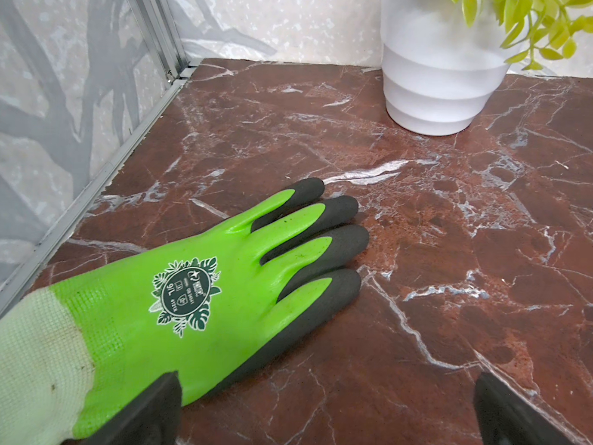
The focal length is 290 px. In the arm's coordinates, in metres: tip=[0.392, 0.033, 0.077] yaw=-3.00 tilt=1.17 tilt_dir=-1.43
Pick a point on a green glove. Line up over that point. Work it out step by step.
Green glove: pixel (201, 307)
Spot straight below the gripper: (329, 424)
Offset right in the image ≈ -0.073 m
Offset up in the image ≈ 0.051 m
Image right, in the arm's axes = (cos(yaw), sin(yaw)) = (cos(-3.00), sin(-3.00)) = (-0.990, -0.141)
Image up, in the arm's axes = (-sin(yaw), cos(yaw)) = (0.141, -0.990)
Move = offset right × image right + offset up × image up = -0.073 × (-0.990, -0.141) + 0.051 × (0.141, -0.990) = (0.079, -0.040) m
New position = tip + move = (0.392, 0.033) + (0.079, -0.040) = (0.471, -0.007) m
Distance to move = √(0.079² + (-0.040)²) = 0.089 m
Lined up before the move (within 0.02 m)? 0.089 ≥ 0.02, so no
